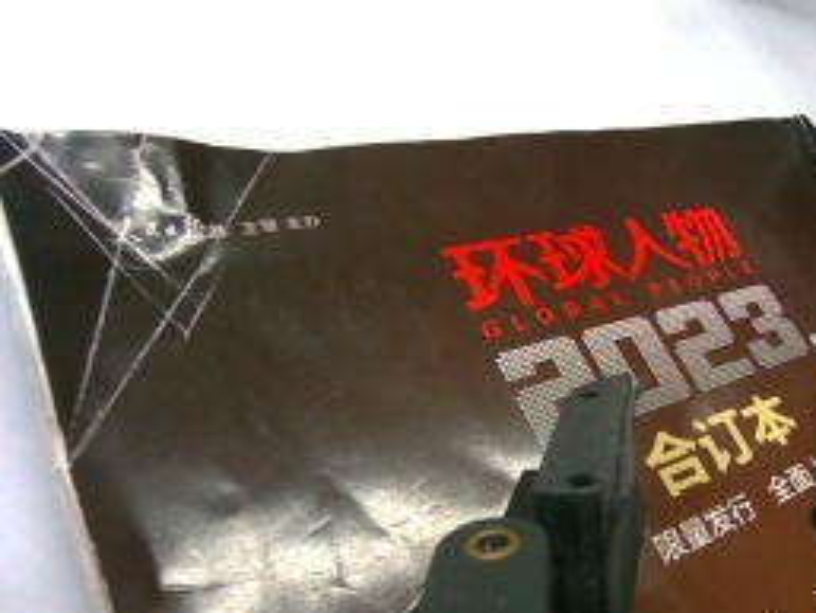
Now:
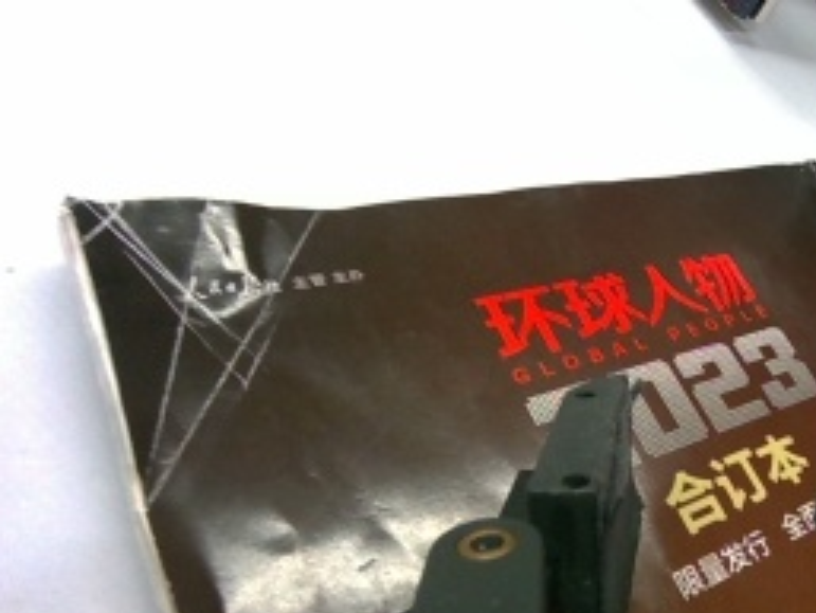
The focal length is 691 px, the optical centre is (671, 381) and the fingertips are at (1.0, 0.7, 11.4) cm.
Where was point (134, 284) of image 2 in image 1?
[59, 222]
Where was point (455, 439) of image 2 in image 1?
[418, 395]
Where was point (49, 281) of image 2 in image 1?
out of view
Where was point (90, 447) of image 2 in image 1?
[9, 400]
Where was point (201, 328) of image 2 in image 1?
[136, 273]
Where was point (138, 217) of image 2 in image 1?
[62, 151]
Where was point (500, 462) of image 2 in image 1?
[467, 420]
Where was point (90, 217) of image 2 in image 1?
[6, 148]
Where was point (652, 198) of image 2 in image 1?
[632, 149]
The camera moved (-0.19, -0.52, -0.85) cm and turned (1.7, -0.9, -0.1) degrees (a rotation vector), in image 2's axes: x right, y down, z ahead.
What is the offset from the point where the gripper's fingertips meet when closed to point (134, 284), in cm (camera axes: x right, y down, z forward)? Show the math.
Same point in image 1: (59, 222)
Lens distortion: small
With the camera's turn undone = (59, 222) rotated by (-1.7, 0.9, 0.1) degrees = (82, 244)
Shift in x = 82 - 134 = -52 px
Pixels from centre = 82 - 671 = -589 px
Depth = (focal length × move right - pixels from centre × move ahead) / shift = (691 × (-0.19) - (-589) × (-0.85)) / (-52) = (-131.29 - 500.65) / (-52) = -631.94 / (-52) = 12.2 cm
Right of the camera = (x - centre x) × depth / focal length = (134 - 671) × 12.2 / 691 = -9.5 cm
Down from the camera = (y - centre y) × depth / focal length = (284 - 381) × 12.2 / 691 = -1.7 cm
Offset = (right, down, depth) - fingertips = (-9.5, -1.7, 12.2) - (1.0, 0.7, 11.4) = (-10.5, -2.4, 0.8) cm
Between the fingers? no
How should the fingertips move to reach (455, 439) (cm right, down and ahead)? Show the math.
Same point in image 1: (418, 395)
Lens distortion: small
With the camera's turn undone = (418, 395) rotated by (-1.7, 0.9, 0.1) degrees = (430, 415)
Shift in x = 430 - 455 = -25 px
Pixels from centre = 430 - 671 = -241 px
Depth = (focal length × move right - pixels from centre × move ahead) / shift = (691 × (-0.19) - (-241) × (-0.85)) / (-25) = (-131.29 - 204.85) / (-25) = -336.14 / (-25) = 13.4 cm
Right of the camera = (x - centre x) × depth / focal length = (455 - 671) × 13.4 / 691 = -4.2 cm
Down from the camera = (y - centre y) × depth / focal length = (439 - 381) × 13.4 / 691 = 1.1 cm
Offset = (right, down, depth) - fingertips = (-4.2, 1.1, 13.4) - (1.0, 0.7, 11.4) = (-5.2, 0.4, 2.0) cm
Between the fingers? no
